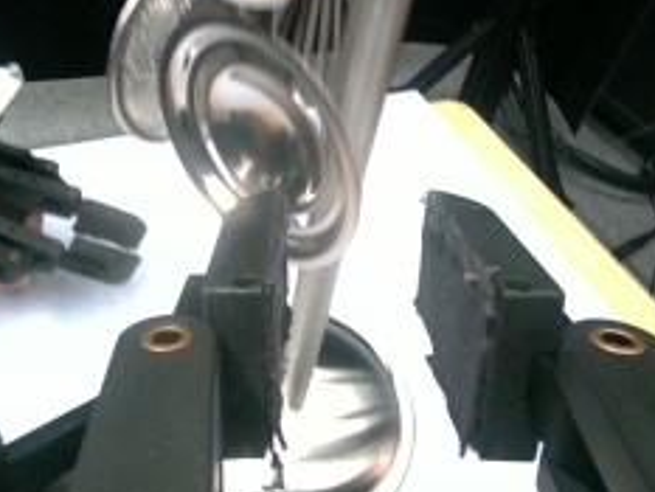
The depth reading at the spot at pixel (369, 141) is 0.208 m.
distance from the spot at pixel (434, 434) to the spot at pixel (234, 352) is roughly 0.315 m
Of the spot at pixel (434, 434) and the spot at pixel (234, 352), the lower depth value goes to the spot at pixel (234, 352).
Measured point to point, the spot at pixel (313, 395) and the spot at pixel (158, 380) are 0.307 m apart.
